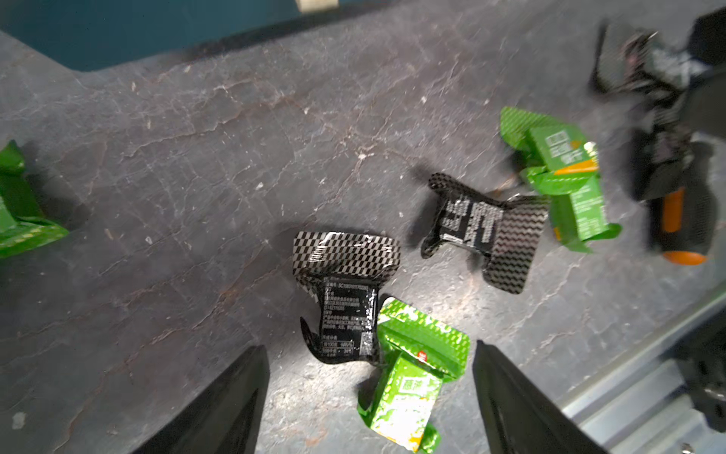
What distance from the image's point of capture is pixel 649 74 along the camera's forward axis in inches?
8.36

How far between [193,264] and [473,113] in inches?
8.71

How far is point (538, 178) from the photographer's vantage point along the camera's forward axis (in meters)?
0.17

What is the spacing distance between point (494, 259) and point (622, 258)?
130 mm

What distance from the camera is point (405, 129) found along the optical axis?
0.615 ft

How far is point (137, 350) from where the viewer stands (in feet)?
0.48

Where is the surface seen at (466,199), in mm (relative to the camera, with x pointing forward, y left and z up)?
(171, -67, 13)

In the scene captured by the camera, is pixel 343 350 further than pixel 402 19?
No

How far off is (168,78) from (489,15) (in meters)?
0.24

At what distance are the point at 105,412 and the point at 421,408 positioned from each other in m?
0.18

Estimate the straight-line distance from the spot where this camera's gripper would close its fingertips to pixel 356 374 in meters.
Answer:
0.09

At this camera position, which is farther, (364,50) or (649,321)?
(649,321)

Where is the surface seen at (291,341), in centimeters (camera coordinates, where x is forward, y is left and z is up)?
(16.3, 4.8, -7.3)

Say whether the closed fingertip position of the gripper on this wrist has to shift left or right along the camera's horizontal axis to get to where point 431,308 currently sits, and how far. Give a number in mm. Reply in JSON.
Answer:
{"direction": "right", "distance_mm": 46}

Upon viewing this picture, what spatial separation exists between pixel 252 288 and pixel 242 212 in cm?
4.6

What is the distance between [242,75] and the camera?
170 millimetres

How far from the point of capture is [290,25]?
0.18 meters

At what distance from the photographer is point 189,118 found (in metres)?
0.16

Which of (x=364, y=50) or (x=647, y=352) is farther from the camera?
(x=647, y=352)

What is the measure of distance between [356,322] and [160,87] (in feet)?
0.61

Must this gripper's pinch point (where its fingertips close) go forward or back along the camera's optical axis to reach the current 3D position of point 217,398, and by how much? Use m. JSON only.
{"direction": "back", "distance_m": 0.027}

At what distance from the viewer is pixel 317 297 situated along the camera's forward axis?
0.483 feet

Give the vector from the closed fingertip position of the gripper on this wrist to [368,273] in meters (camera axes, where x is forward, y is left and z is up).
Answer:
(0.069, -0.001, 0.018)

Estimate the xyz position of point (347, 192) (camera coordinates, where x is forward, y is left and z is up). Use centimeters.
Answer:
(17.6, 1.3, 1.8)

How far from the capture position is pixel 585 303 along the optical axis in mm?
201
